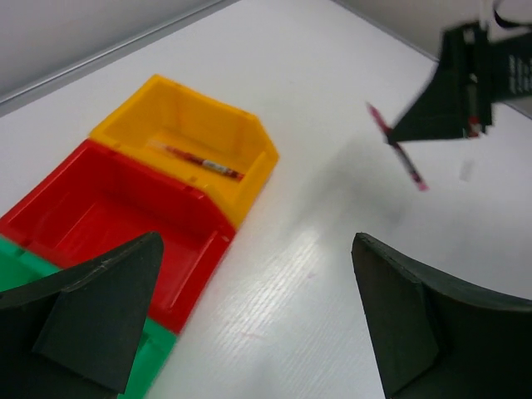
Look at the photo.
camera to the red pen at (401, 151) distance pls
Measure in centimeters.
37.4 cm
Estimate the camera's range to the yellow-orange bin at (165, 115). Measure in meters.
0.428 m
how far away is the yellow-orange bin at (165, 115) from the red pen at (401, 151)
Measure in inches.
11.9 in
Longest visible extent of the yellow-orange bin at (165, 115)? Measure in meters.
0.182 m
